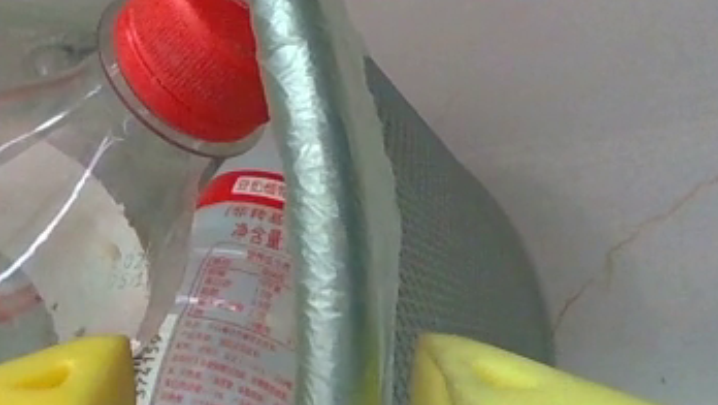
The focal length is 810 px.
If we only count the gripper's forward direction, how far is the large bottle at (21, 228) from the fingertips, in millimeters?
41 millimeters
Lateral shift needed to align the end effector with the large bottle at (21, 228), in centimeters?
4.2 centimeters to the left
